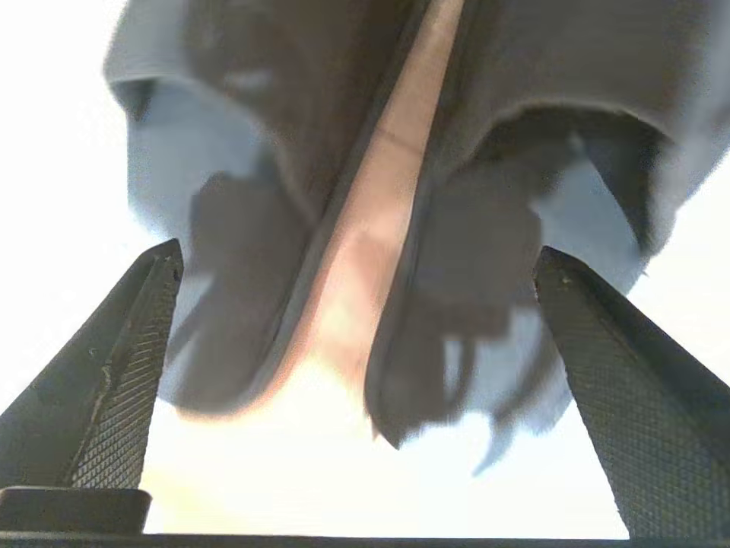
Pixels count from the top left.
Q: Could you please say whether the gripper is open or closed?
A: The gripper is open, with its two fingers spread apart.
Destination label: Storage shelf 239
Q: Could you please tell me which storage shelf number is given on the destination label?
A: The label gives storage shelf 239.
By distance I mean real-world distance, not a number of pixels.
Q: What's the straight distance from the spot at pixel <49, 259> over to the spot at pixel <80, 128>? Round it. Don't use digits.
A: six centimetres
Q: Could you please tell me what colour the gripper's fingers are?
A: The gripper's fingers are black.
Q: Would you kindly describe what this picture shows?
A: The picture shows what looks like a pair of dark grey slippers lying side by side on a brightly lit surface, with a gripper's two fingers at the lower edges.
